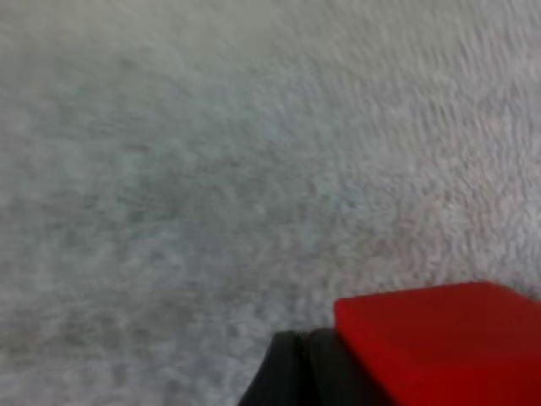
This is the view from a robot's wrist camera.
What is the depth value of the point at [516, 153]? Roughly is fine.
122 mm

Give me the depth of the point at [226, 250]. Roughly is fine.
117 mm

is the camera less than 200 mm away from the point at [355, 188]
yep

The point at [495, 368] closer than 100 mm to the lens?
yep

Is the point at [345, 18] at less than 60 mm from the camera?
nope

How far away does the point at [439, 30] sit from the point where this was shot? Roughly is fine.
119 mm

